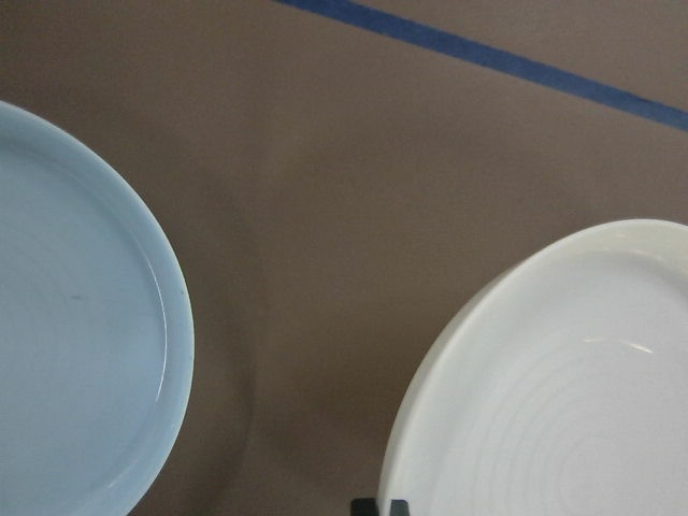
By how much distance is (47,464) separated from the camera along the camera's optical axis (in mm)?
224

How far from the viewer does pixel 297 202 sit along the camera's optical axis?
0.252m

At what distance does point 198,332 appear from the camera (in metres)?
0.245

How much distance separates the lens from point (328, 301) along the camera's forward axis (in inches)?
10.15

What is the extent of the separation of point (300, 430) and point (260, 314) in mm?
63

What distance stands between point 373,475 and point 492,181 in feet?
0.553

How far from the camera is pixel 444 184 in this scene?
0.876 feet

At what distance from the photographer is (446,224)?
0.268m

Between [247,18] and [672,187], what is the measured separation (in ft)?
0.835

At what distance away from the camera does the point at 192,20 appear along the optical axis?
23.8cm

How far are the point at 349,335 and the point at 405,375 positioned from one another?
3.7cm

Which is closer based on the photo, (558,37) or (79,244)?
(79,244)

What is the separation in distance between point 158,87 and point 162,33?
0.082 feet

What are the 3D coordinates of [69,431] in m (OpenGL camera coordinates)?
(-0.122, -0.073, -0.225)

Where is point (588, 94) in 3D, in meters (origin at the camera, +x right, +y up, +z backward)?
(0.137, 0.097, -0.282)

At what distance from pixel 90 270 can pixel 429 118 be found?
0.180 metres

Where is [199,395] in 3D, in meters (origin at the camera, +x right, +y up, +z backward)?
(-0.070, -0.062, -0.246)

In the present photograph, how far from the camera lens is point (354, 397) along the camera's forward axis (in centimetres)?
26.2

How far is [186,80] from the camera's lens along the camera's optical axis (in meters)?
0.238

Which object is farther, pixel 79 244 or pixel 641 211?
pixel 641 211
